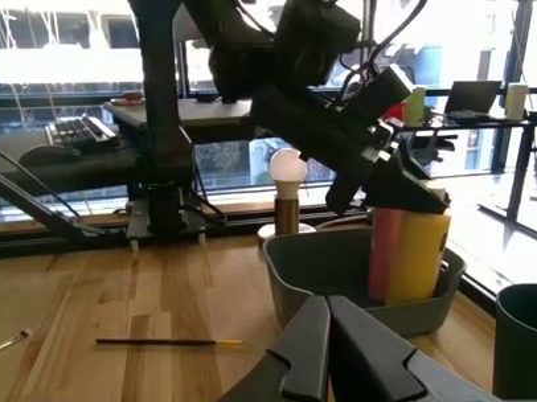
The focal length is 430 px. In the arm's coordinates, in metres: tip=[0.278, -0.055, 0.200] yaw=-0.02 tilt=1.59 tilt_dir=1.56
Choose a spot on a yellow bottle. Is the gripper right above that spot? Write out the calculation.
Yellow bottle: at (419, 254)
Where the gripper would land: below the image
Offset right in the image: about 0.113 m
Offset up in the image: about 0.303 m
Image right, in the arm's axes = (cos(yaw), sin(yaw)) = (cos(-0.02), sin(-0.02)) = (1.000, -0.020)
Image up, in the arm's axes = (-sin(yaw), cos(yaw)) = (0.020, 1.000)
Move = offset right * image right + offset up * image up = 0.113 * (1.000, -0.020) + 0.303 * (0.020, 1.000) = (0.119, 0.301) m
Target = tip + move = (0.278, -0.055) + (0.119, 0.301) = (0.397, 0.246) m
Length of the move = sqrt(0.119^2 + 0.301^2) = 0.324 m
Lined up (within 0.02 m)? 0.324 >= 0.02, so no
